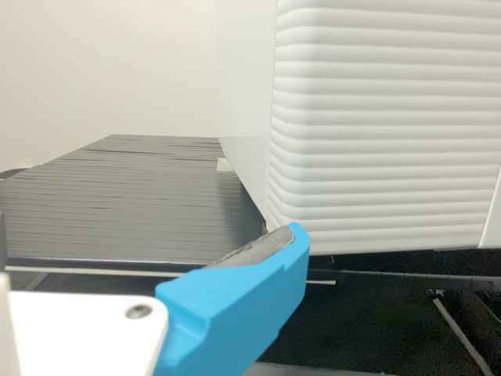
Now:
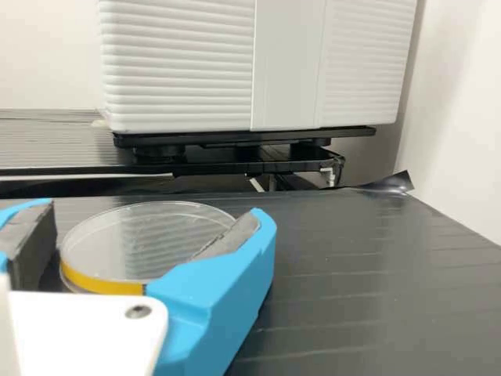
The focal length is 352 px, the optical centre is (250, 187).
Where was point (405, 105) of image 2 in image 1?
out of view
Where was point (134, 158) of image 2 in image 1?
hidden
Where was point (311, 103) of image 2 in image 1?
out of view
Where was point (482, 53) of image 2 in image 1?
out of view
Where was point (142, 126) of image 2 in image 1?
[325, 237]
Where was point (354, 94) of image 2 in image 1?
out of view
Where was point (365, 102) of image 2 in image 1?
out of view
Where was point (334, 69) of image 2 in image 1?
out of view
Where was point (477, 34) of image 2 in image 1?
out of view
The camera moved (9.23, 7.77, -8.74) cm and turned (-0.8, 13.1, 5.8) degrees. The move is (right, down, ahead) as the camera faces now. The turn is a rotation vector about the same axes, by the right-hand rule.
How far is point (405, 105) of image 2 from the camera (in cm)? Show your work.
Same point in image 1: out of view, so can't triangulate
Estimated depth ≈ 40.4 cm
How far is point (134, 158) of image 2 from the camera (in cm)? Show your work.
Same point in image 1: hidden, so can't triangulate
Estimated depth ≈ 39.1 cm
